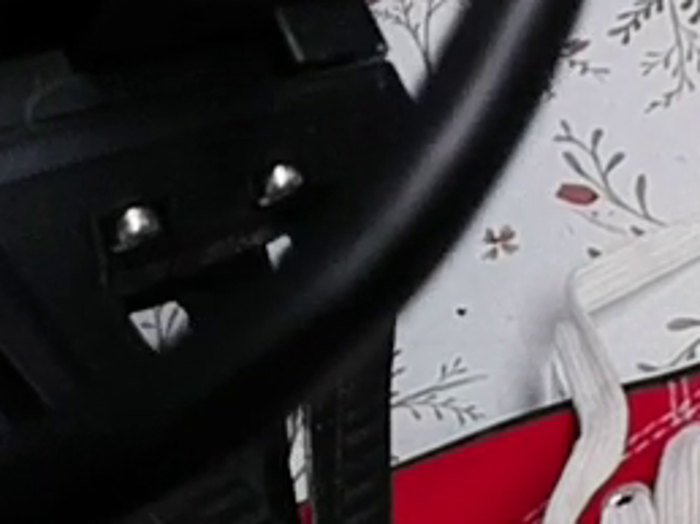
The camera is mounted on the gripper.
depth from camera for the surface at column 438, row 365
I need it in cm. Format: JSON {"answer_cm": 21.7}
Find the depth of the surface at column 636, row 392. I need it in cm. Format: JSON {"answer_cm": 17.0}
Do you think the surface at column 302, row 156 or the surface at column 647, row 1 is closer to the camera? Format: JSON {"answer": "surface at column 302, row 156"}
Depth of the surface at column 139, row 357 from the viewer, in cm? Format: JSON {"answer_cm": 10.5}
